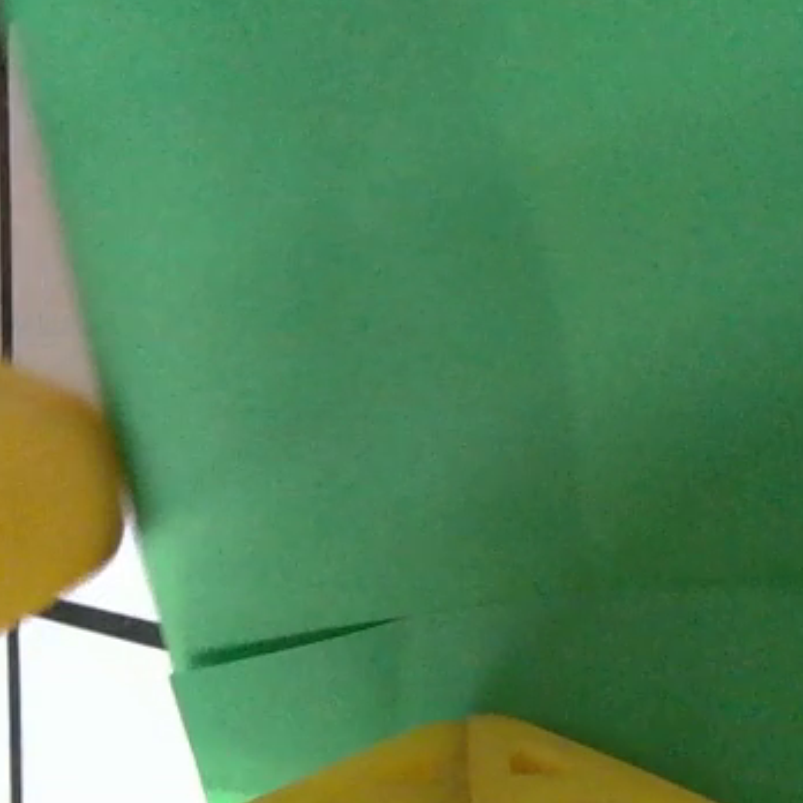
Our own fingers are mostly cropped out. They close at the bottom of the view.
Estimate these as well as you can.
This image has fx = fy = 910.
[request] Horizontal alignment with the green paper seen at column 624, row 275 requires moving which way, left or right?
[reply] Right.
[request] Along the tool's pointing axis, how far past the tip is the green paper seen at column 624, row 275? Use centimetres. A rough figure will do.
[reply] 2 cm.
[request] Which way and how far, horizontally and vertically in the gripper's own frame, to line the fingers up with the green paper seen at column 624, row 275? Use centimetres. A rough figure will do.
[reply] Right by 2 cm; up by 5 cm.
